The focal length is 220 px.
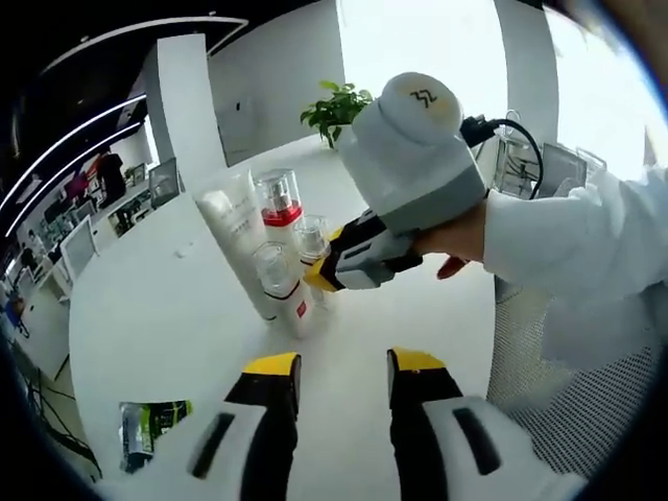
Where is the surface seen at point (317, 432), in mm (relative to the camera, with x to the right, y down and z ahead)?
(-18, 167, 151)

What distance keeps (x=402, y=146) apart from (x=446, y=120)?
24mm

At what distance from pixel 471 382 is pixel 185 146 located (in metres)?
3.027

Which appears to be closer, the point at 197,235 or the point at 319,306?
the point at 319,306

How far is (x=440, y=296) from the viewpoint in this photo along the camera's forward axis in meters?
0.262

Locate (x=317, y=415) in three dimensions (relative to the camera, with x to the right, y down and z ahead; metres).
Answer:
(-0.019, 0.157, 0.166)

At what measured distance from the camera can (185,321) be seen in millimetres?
263

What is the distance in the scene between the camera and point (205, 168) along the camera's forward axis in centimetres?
233.1

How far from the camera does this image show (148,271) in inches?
14.68

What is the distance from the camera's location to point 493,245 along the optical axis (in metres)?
0.104

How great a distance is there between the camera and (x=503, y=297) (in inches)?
9.55

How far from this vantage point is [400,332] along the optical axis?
0.232m

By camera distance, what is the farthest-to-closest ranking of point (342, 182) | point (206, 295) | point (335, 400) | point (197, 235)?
point (342, 182) > point (197, 235) > point (206, 295) > point (335, 400)

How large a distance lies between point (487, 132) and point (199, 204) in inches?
7.47

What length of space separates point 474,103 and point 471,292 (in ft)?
7.655

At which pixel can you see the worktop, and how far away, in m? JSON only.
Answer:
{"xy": [158, 334], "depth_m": 0.241}

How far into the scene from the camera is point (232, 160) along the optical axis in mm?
3155

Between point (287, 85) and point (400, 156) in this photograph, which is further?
point (287, 85)
